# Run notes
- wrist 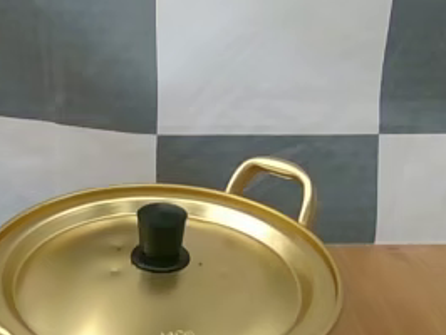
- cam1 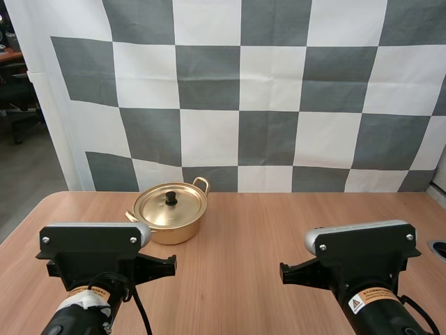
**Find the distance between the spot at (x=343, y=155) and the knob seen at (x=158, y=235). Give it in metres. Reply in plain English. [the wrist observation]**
The 3D distance between the spot at (x=343, y=155) and the knob seen at (x=158, y=235) comes to 0.22 m.

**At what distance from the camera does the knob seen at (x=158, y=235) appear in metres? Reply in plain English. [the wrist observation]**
The knob seen at (x=158, y=235) lies at roughly 0.29 m from the camera.

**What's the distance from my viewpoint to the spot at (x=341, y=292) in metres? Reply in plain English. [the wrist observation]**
The depth of the spot at (x=341, y=292) is 0.30 m.

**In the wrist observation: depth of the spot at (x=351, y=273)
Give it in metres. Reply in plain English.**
Measured from the camera, the spot at (x=351, y=273) is 0.45 m away.

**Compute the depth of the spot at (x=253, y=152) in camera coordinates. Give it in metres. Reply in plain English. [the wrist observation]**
The spot at (x=253, y=152) is at a depth of 0.46 m.

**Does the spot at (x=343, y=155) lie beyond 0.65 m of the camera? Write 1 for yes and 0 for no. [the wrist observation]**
0

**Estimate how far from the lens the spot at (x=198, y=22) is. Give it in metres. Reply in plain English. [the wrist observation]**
The spot at (x=198, y=22) has a depth from the camera of 0.44 m.

